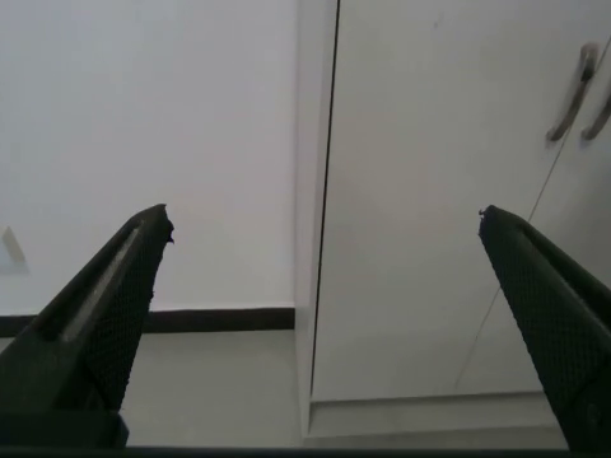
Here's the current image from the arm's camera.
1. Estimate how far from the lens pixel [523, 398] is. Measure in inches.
~30 in
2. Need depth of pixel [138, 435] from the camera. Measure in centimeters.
~68 cm
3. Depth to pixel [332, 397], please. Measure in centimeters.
~63 cm
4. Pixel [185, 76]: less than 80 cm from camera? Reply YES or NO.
YES
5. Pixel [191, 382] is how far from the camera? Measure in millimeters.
~753 mm
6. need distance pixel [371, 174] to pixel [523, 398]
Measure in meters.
~0.63 m
